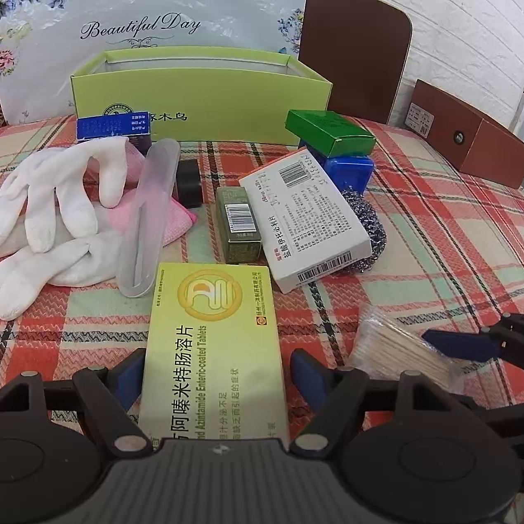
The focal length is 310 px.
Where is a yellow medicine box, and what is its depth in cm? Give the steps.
Pixel: (214, 351)
Endpoints: (146, 351), (280, 351)
Size in pixels = 280 - 146 = 134 px
Physical size ≈ 6.2 cm
Distance from the camera = focal length * physical size / size in pixels = 310 * 6.2 / 134 = 14.3 cm
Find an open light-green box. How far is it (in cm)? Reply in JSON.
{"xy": [200, 103], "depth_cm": 28.6}
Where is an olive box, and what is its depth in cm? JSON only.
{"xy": [239, 225], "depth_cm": 20.5}
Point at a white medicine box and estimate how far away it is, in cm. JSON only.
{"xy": [307, 219], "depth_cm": 19.9}
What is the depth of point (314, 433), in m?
0.062
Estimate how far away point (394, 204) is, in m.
0.292
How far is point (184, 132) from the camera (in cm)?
31.2
